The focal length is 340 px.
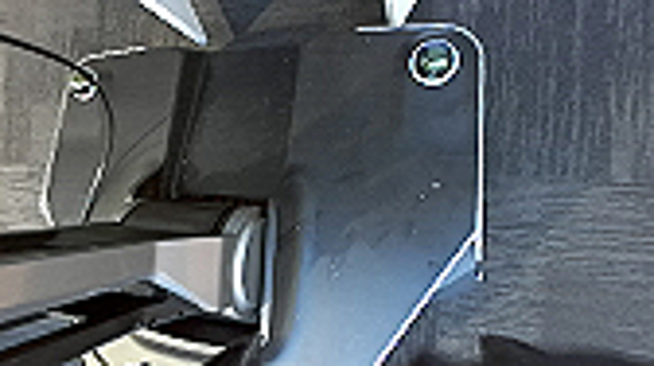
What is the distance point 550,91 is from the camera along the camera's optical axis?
632 mm

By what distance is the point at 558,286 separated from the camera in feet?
2.014

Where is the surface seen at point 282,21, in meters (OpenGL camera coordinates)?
(-0.082, 0.379, -0.779)

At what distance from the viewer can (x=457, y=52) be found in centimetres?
41.1

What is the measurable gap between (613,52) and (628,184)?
24.0 centimetres

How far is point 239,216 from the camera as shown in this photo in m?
0.388

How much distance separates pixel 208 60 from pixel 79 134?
24.9cm

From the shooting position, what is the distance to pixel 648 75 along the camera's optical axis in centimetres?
59.0

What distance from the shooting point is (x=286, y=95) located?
20.36 inches

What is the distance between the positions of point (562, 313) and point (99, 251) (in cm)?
72.6

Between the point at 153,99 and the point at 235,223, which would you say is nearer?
the point at 235,223

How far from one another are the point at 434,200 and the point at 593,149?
426 millimetres

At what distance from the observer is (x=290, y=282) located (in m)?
0.428

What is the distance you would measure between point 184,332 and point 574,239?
668 millimetres

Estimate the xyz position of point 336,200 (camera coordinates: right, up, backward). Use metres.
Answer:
(0.024, -0.018, -0.432)

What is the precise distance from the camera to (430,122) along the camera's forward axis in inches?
16.27

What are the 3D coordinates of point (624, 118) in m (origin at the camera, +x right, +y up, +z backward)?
(0.546, 0.120, -0.600)

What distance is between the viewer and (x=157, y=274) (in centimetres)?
28.5

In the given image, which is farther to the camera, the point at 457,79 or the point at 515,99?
the point at 515,99

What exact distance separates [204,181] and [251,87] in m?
0.164

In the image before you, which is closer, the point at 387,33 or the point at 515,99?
the point at 387,33
